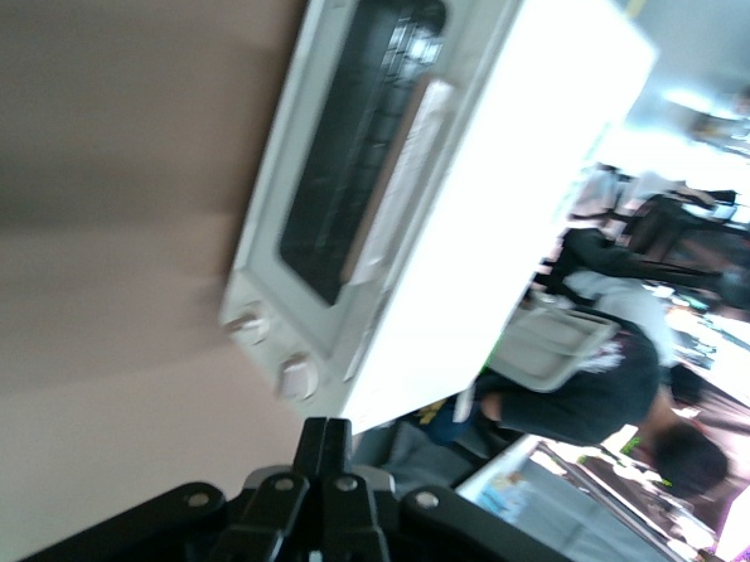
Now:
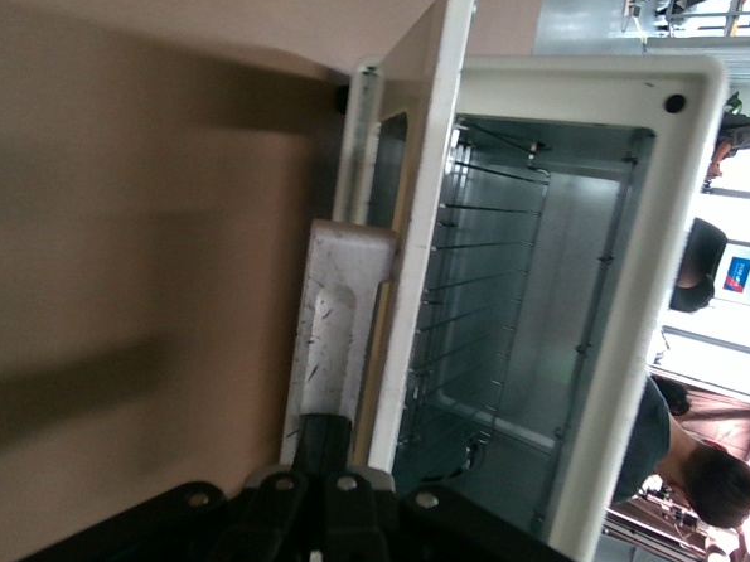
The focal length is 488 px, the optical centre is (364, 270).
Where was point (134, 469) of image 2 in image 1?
[118, 176]
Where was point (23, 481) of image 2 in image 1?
[43, 143]
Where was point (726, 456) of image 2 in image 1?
[701, 439]
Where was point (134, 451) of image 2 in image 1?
[120, 163]
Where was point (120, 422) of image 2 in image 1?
[112, 135]
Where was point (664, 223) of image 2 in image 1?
[494, 61]
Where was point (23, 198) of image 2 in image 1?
out of view
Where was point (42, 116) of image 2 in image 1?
out of view
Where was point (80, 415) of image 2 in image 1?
[85, 115]
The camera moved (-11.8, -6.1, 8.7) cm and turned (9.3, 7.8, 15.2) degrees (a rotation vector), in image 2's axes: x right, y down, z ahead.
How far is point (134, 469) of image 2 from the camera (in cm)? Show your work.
In image 1: (118, 176)
Lens distortion: small
Corrected for the turn = (118, 176) rotated by (-9.3, -7.8, -15.2) degrees = (24, 333)
Disparity in y = 333 - 469 = -136 px
Pixels from centre = 333 - 270 = 63 px
Depth = (focal length * move down - pixels from centre * move ahead) / disparity = (488 * (-6.1) - 63 * 8.7) / (-136) = (-2976.8 - 548.1) / (-136) = -3524.9 / (-136) = 25.9 cm
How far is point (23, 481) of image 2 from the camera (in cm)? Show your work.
In image 1: (43, 143)
Lens distortion: small
Corrected for the turn = (43, 143) rotated by (-9.3, -7.8, -15.2) degrees = (-70, 320)
Disparity in y = 320 - 481 = -161 px
Pixels from centre = 320 - 270 = 50 px
Depth = (focal length * move down - pixels from centre * move ahead) / disparity = (488 * (-6.1) - 50 * 8.7) / (-161) = (-2976.8 - 435) / (-161) = -3411.8 / (-161) = 21.2 cm
